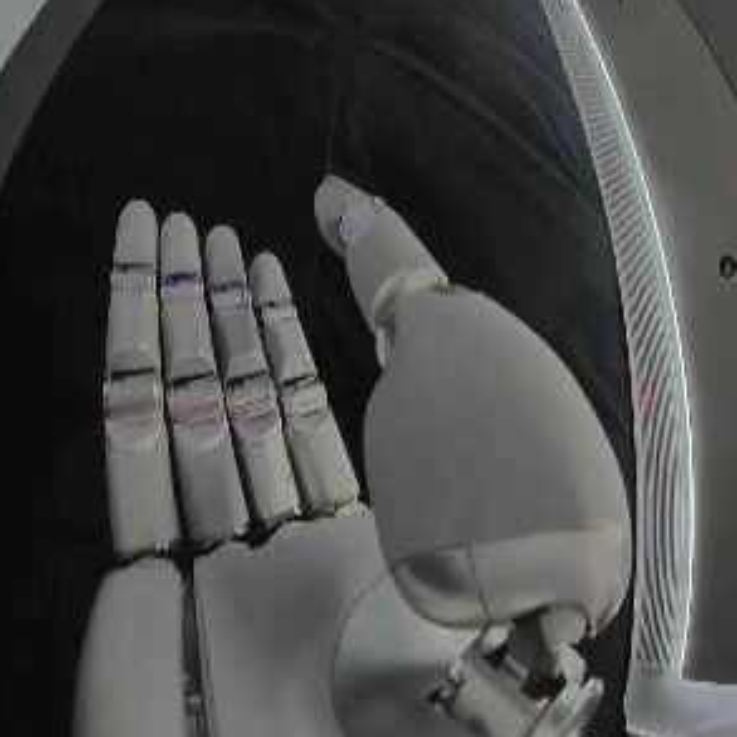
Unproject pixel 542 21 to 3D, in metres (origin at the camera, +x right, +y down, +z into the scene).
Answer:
(0.962, -1.477, 1.294)

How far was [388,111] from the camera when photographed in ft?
2.468

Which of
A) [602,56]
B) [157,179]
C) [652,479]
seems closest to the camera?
[157,179]

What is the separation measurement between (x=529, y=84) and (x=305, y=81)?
3.148ft

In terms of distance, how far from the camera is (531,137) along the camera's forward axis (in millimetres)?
986

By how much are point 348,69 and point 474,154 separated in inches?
15.61

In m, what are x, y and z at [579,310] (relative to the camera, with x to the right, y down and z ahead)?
(0.655, -0.129, 0.925)

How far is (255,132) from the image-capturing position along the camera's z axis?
60.7 centimetres

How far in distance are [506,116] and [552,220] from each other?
320mm

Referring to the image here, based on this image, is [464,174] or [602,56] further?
[602,56]

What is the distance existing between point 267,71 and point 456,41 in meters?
0.713

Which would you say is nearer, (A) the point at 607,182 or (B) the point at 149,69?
(B) the point at 149,69

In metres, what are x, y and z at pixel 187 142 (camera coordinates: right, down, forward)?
(-0.359, -0.348, 0.546)

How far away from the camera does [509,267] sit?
2.713 ft

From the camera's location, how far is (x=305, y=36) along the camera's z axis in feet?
2.265

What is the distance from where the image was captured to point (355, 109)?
0.713 m

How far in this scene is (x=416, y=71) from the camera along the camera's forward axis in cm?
81.8

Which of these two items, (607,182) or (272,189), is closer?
(272,189)

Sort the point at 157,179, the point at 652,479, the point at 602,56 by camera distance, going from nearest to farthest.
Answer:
the point at 157,179 < the point at 652,479 < the point at 602,56

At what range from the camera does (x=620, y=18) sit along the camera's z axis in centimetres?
117.6

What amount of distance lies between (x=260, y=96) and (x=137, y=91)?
27.3 cm

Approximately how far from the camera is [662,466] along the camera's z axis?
3.221ft

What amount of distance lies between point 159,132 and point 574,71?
1.808 meters
